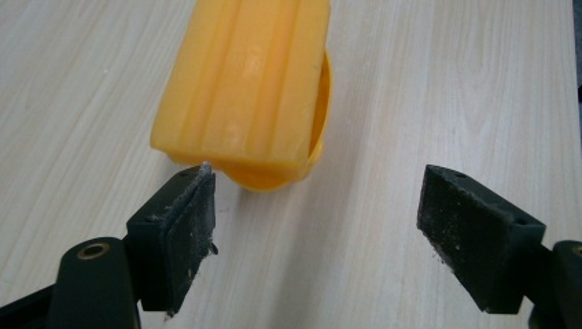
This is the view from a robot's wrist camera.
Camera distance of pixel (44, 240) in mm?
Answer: About 209 mm.
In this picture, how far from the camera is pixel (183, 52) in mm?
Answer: About 145 mm.
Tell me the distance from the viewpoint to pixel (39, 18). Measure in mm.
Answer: About 285 mm.
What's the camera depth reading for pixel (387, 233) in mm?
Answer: About 194 mm.
